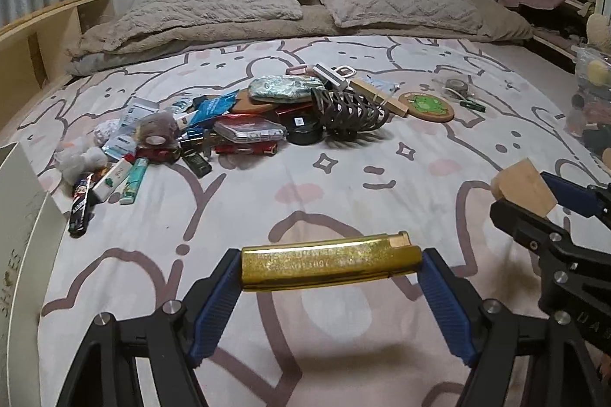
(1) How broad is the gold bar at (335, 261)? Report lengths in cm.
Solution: 1.9 cm, roughly.
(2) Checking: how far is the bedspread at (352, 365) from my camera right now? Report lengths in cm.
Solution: The depth is 14.0 cm.
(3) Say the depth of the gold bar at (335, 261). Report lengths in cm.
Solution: It's 10.5 cm away.
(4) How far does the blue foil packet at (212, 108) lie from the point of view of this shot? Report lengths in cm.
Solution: That's 32.5 cm.
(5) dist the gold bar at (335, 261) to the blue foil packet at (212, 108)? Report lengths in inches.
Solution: ~11.8 in
